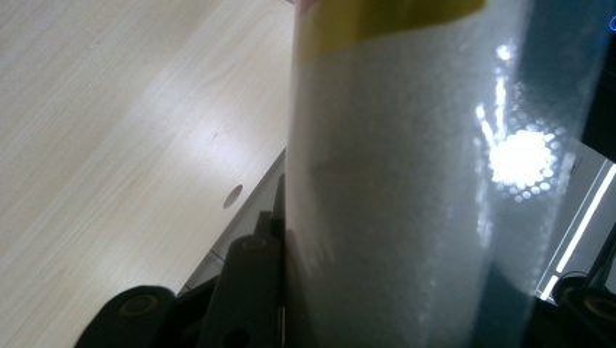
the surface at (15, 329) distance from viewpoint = 9.3 in
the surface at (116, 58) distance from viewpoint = 7.5 in
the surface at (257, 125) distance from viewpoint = 18.7 in
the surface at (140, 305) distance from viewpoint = 2.4 in
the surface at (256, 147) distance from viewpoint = 20.3 in
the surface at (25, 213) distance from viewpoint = 7.5 in
